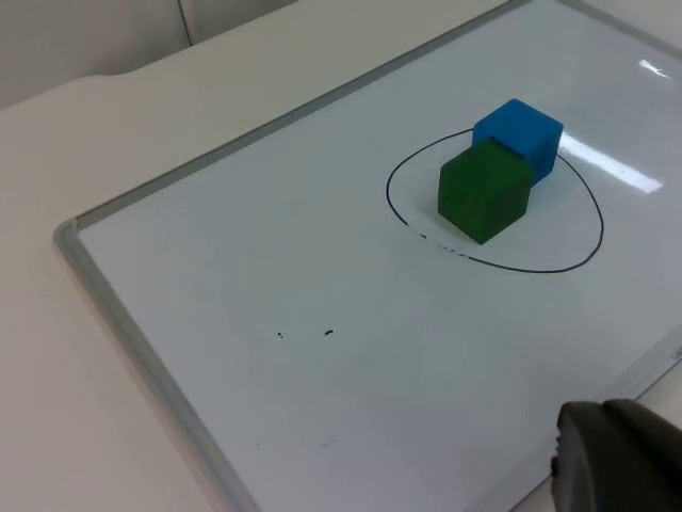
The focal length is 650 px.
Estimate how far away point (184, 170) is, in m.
0.585
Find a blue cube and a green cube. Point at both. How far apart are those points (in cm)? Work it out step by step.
Blue cube: at (517, 127), depth ~ 50.6 cm
Green cube: at (484, 187), depth ~ 47.1 cm
Gap in the image plane ~ 6.0 cm
Depth gap = 50.6 - 47.1 = 3.5 cm
Total distance = sqrt(gap in the image plane**2 + depth gap**2) = sqrt(6.0**2 + 3.5**2) = 6.9 cm
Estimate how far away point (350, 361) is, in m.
0.446
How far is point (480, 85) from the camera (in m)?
0.638
